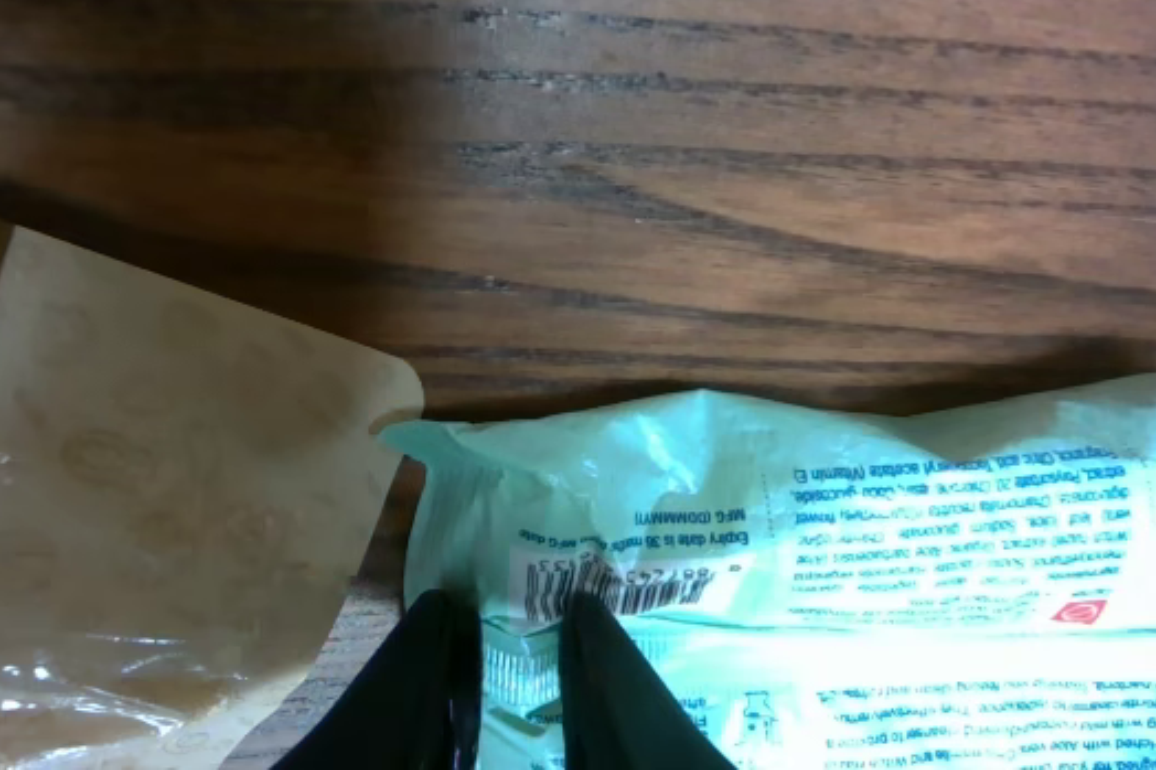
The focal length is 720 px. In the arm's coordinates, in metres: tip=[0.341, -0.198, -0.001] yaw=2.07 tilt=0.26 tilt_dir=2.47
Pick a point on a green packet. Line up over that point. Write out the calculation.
Green packet: pixel (737, 512)
Going straight down, the gripper lands at: (503, 627)
Gap right in the image ~ 0.028 m
Gap up in the image ~ 0.019 m
Image right, in the arm's axes = (cos(yaw), sin(yaw)) = (cos(2.07), sin(2.07)) = (-0.479, 0.878)
Image up, in the arm's axes = (-sin(yaw), cos(yaw)) = (-0.878, -0.479)
Move = gap right * image right + gap up * image up = 0.028 * (-0.479, 0.878) + 0.019 * (-0.878, -0.479) = (-0.030, 0.015) m
Target = tip + move = (0.341, -0.198) + (-0.030, 0.015) = (0.311, -0.183) m
Length of the move = sqrt((-0.030)**2 + 0.015**2) = 0.034 m
Lined up before the move (within 0.02 m)? 0.034 >= 0.02, so no
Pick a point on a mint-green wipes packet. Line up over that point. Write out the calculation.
Mint-green wipes packet: pixel (885, 581)
Going straight down, the gripper lands at: (503, 627)
Gap right in the image ~ 0.046 m
Gap up in the image ~ 0.010 m
Image right, in the arm's axes = (cos(yaw), sin(yaw)) = (cos(2.07), sin(2.07)) = (-0.479, 0.878)
Image up, in the arm's axes = (-sin(yaw), cos(yaw)) = (-0.878, -0.479)
Move = gap right * image right + gap up * image up = 0.046 * (-0.479, 0.878) + 0.010 * (-0.878, -0.479) = (-0.031, 0.036) m
Target = tip + move = (0.341, -0.198) + (-0.031, 0.036) = (0.310, -0.162) m
Length of the move = sqrt((-0.031)**2 + 0.036**2) = 0.048 m
Lined up before the move (within 0.02 m)? 0.048 >= 0.02, so no
